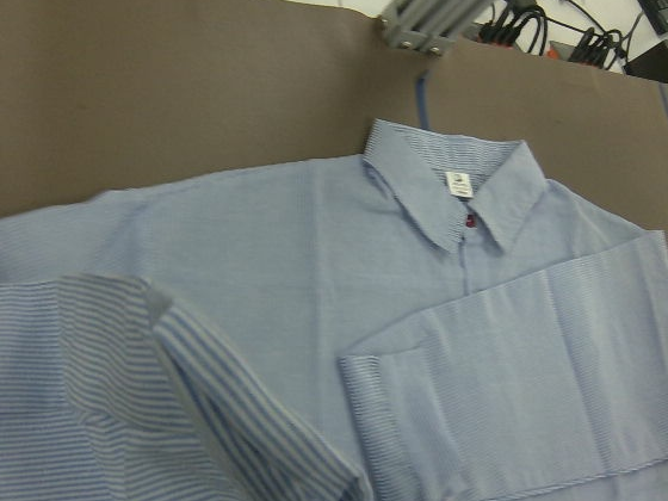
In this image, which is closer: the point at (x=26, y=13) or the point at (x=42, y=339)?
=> point at (x=42, y=339)
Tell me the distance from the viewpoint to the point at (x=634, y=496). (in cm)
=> 45.8
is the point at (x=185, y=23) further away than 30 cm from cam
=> yes
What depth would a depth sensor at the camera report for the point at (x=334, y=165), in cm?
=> 43.3
